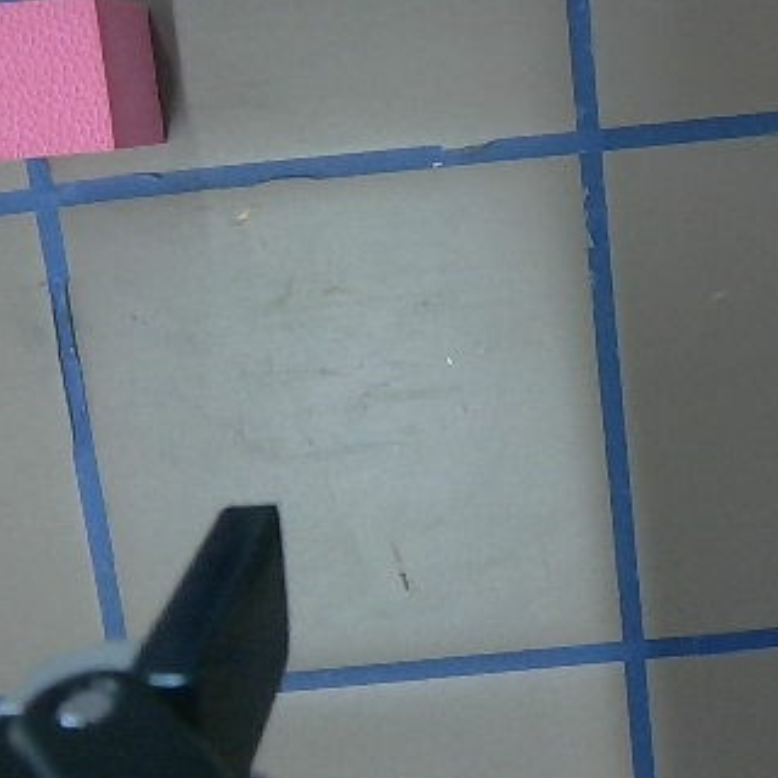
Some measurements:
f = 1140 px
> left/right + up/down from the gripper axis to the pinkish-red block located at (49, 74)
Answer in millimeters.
left 204 and up 46
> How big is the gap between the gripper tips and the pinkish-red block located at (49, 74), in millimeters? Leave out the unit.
350
